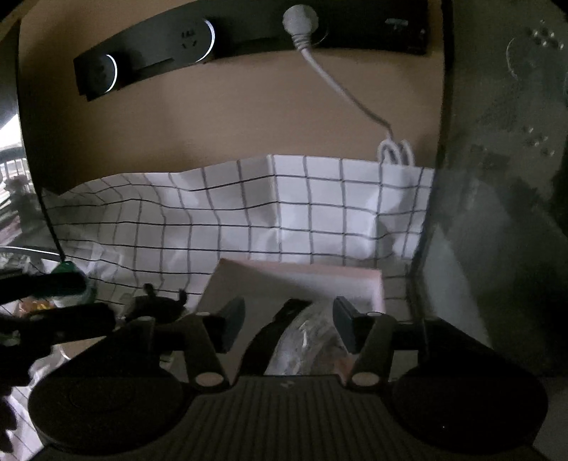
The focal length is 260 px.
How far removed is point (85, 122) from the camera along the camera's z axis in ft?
1.05

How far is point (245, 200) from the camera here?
0.36 metres

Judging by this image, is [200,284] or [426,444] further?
[200,284]

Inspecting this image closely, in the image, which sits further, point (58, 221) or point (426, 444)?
point (58, 221)

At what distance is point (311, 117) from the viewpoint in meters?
0.30

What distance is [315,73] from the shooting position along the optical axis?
0.873 ft

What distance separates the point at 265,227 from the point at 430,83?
0.30 meters

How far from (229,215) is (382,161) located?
0.22m

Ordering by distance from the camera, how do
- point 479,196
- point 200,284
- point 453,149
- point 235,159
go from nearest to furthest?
point 479,196
point 453,149
point 235,159
point 200,284

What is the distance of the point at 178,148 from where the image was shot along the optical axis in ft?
1.12

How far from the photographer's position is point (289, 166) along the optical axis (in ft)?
1.10

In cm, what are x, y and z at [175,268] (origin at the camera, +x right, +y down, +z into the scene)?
(-17.7, 4.6, 39.2)

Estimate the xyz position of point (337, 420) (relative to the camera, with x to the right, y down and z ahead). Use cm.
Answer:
(1.0, 3.5, 4.3)

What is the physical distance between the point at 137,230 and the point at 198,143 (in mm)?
176

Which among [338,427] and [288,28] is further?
[288,28]

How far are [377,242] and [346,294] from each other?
0.272 feet

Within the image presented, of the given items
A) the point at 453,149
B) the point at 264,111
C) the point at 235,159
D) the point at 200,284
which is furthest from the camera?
the point at 200,284

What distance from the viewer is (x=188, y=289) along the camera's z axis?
384mm

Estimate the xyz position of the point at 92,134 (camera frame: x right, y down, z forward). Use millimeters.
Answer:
(-329, -176, 333)

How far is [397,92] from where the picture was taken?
265mm

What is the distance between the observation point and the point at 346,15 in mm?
208

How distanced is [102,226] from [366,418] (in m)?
0.49

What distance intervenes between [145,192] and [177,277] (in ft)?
0.47
